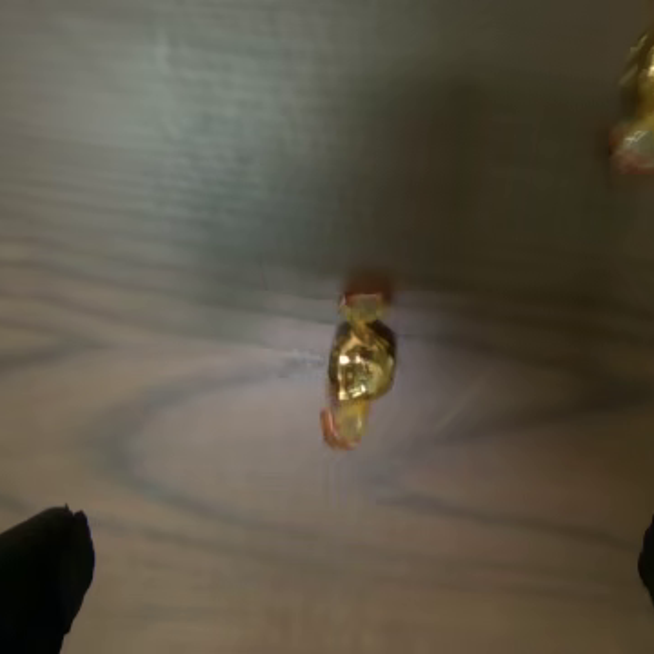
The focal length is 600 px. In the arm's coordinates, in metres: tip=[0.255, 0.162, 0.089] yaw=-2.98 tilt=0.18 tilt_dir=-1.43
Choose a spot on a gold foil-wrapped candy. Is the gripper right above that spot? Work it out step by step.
Gold foil-wrapped candy: pixel (360, 364)
Where the gripper would land: (377, 338)
Offset right in the image ~ -0.005 m
Offset up in the image ~ -0.007 m
Image right, in the arm's axes = (cos(yaw), sin(yaw)) = (cos(-2.98), sin(-2.98)) = (-0.987, -0.161)
Image up, in the arm's axes = (-sin(yaw), cos(yaw)) = (0.161, -0.987)
Move = offset right * image right + offset up * image up = -0.005 * (-0.987, -0.161) + (-0.007) * (0.161, -0.987) = (0.004, 0.008) m
Target = tip + move = (0.255, 0.162) + (0.004, 0.008) = (0.259, 0.170) m
Length of the move = sqrt(0.004**2 + 0.008**2) = 0.009 m
Lined up (within 0.02 m)? 0.009 < 0.02, so yes
